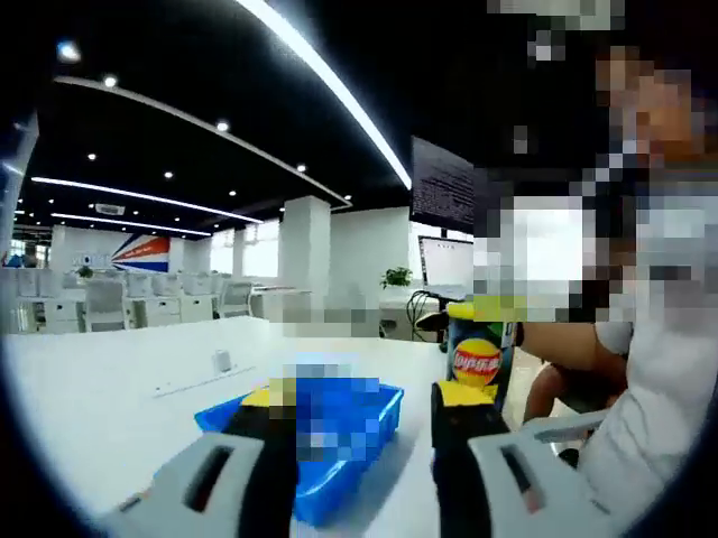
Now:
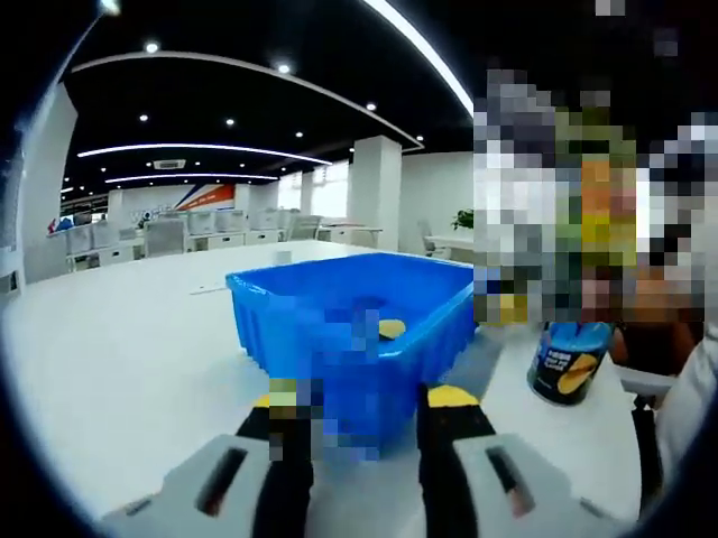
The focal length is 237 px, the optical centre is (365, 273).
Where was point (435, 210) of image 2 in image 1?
[363, 268]
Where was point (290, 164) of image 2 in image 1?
[222, 221]
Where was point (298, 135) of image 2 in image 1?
[232, 193]
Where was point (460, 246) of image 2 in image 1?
[389, 306]
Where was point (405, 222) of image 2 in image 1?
[334, 281]
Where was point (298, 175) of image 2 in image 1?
[231, 232]
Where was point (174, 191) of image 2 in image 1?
[113, 236]
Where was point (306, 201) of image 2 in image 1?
[238, 259]
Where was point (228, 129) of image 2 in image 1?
[166, 181]
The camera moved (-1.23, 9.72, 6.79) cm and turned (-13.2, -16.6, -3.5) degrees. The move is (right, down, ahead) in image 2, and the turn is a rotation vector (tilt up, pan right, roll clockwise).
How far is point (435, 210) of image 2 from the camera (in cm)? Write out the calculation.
In image 1: (363, 268)
Lens distortion: small
Corrected for the turn = (363, 268) rotated by (13.2, 16.6, 3.5) degrees = (437, 212)
Parallax in x = 437 − 435 = 2 px, too small to triangulate
Estimated depth ≈ 479.2 cm
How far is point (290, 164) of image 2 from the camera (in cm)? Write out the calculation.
In image 1: (222, 221)
Lens distortion: too large to triangulate
Estimated depth ≈ 577.8 cm
